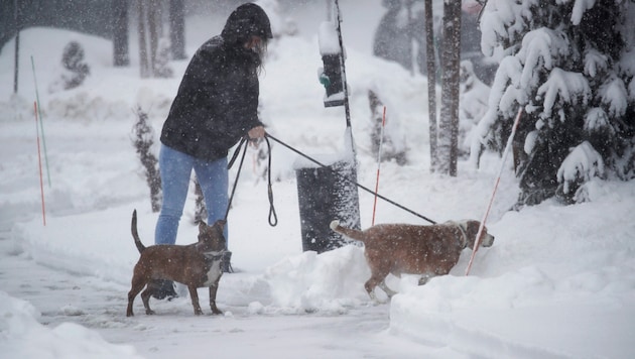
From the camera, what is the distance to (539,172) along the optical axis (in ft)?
50.2

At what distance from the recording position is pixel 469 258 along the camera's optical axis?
11.0 m

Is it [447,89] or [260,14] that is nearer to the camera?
[260,14]

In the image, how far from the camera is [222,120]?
10.6 metres

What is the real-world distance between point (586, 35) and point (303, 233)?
444 cm

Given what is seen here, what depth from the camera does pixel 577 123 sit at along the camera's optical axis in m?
14.9

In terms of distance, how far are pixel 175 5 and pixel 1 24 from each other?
25.8ft

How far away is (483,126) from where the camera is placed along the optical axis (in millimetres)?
15930

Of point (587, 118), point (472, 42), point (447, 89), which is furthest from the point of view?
point (472, 42)

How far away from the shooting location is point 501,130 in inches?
623

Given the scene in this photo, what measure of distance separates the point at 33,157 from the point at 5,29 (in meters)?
17.9

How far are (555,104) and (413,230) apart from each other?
4.88 meters

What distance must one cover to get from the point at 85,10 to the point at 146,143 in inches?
1479

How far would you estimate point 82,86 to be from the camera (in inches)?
2394

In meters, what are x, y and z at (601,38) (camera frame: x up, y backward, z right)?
(1.61, -14.76, 3.24)

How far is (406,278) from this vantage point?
10820 millimetres

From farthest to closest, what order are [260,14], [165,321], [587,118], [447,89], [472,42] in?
[472,42]
[447,89]
[587,118]
[260,14]
[165,321]

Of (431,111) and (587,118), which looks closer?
(587,118)

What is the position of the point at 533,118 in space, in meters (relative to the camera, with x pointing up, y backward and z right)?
(0.72, -15.24, 2.55)

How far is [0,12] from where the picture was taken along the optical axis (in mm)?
57625

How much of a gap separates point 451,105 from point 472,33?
31.5 meters

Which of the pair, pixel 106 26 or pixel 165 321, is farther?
pixel 106 26

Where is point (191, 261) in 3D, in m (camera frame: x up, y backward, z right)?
(-0.58, -9.19, -0.90)
